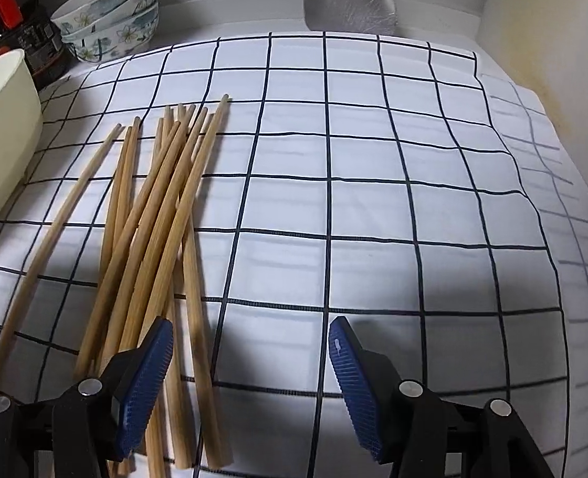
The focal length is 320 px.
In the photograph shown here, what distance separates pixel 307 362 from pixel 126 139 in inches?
7.73

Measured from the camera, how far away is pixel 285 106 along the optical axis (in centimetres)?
22.5

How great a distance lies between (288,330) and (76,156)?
20.9cm

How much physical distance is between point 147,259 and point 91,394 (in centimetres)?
9.8

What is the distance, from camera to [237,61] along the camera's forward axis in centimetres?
24.4

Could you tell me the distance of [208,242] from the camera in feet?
0.539

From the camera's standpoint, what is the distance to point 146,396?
8.0 centimetres

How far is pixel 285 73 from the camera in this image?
240 millimetres

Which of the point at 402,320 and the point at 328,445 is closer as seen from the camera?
the point at 328,445

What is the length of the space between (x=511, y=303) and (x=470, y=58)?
22.3 cm

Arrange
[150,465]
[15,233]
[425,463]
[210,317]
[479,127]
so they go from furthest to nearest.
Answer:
[479,127]
[15,233]
[210,317]
[150,465]
[425,463]

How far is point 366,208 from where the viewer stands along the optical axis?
17.5cm

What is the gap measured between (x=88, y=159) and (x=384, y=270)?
21.8cm

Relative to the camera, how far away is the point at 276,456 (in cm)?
11.1

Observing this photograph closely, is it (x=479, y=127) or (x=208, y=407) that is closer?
(x=208, y=407)

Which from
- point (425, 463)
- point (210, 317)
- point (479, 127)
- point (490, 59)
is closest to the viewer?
point (425, 463)

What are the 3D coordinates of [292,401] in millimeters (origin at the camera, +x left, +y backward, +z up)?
(-1, -124, -68)

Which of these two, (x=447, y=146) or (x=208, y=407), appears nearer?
(x=208, y=407)

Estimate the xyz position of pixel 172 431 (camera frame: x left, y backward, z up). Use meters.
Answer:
(0.049, -0.113, -0.082)

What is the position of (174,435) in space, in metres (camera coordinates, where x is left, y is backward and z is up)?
(0.048, -0.112, -0.084)

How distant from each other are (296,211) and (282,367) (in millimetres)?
83

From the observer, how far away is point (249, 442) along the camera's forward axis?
11.4 cm

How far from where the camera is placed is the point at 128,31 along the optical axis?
24.9cm
